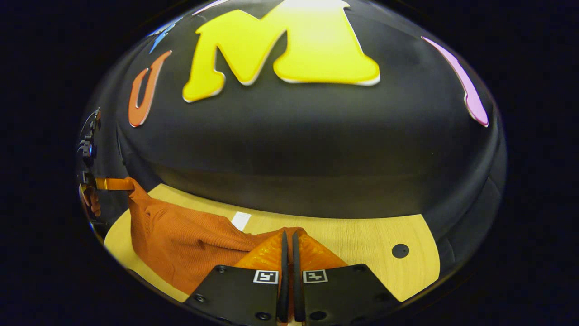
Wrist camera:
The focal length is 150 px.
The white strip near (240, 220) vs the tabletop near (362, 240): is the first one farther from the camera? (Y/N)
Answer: Y
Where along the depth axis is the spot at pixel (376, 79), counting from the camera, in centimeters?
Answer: 15.0 cm
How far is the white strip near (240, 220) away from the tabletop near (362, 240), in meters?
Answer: 0.348 m
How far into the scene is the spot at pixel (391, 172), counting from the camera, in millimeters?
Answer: 238 mm
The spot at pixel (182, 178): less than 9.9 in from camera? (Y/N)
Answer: N
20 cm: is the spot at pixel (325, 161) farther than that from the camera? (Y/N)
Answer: Y
